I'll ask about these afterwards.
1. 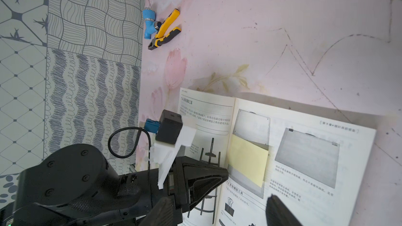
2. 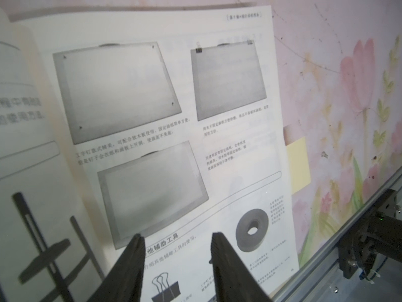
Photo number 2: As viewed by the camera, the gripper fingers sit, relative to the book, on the right.
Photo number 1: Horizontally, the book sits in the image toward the right.
